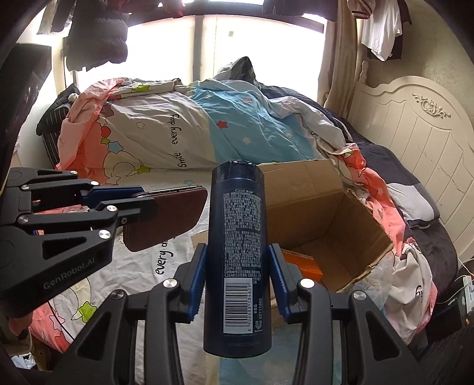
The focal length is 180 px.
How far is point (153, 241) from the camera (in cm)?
14.7
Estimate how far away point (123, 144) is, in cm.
55.4
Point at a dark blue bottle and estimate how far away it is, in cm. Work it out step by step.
Position in the image: (237, 254)
Edges: (207, 258), (269, 260)
Size in pixels = sqrt((269 - 207)**2 + (260 - 258)**2) = 62 px
Actual size ~ 3.7 cm
Depth = focal length * actual size / size in pixels = 180 * 3.7 / 62 = 10.7 cm
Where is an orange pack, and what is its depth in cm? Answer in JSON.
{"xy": [305, 264], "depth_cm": 33.1}
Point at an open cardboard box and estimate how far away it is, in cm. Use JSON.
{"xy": [340, 207], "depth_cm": 36.4}
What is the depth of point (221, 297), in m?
0.09
